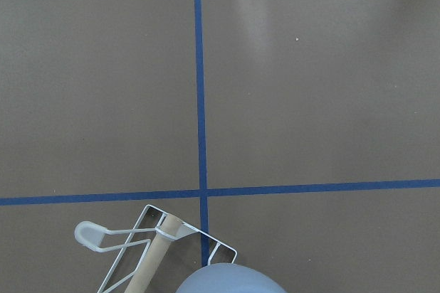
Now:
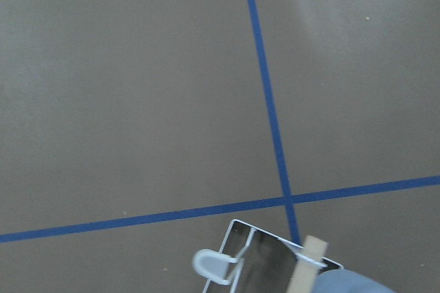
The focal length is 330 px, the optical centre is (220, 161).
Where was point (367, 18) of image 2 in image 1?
[258, 38]
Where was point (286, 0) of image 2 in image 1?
[189, 10]
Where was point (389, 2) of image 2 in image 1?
[279, 27]
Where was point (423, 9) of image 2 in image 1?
[308, 38]
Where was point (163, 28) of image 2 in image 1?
[72, 19]
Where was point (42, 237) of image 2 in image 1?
out of view
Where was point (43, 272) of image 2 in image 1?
out of view
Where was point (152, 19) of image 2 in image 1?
[62, 9]
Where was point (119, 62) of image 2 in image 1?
[25, 46]
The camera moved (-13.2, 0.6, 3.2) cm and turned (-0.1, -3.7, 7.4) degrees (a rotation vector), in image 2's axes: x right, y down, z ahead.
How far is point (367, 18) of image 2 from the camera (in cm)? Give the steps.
Same point in image 1: (258, 38)
Lens distortion: small
With the camera's turn undone = (258, 38) rotated by (0.1, 3.7, -7.4) degrees = (263, 31)
Disparity in x = 263 - 367 = -104 px
Pixels from centre = 263 - 220 = 43 px
Depth = (focal length * move right - pixels from centre * move ahead) / disparity = (330 * (-13.2) - 43 * 3.2) / (-104) = (-4356 - 137.6) / (-104) = -4493.6 / (-104) = 43.2 cm
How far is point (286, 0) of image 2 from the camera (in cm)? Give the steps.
Same point in image 1: (189, 10)
Lens distortion: small
With the camera's turn undone = (189, 10) rotated by (0.1, 3.7, -7.4) degrees = (191, 14)
Disparity in x = 191 - 286 = -95 px
Pixels from centre = 191 - 220 = -29 px
Depth = (focal length * move right - pixels from centre * move ahead) / disparity = (330 * (-13.2) - (-29) * 3.2) / (-95) = (-4356 - (-92.8)) / (-95) = -4263.2 / (-95) = 44.9 cm
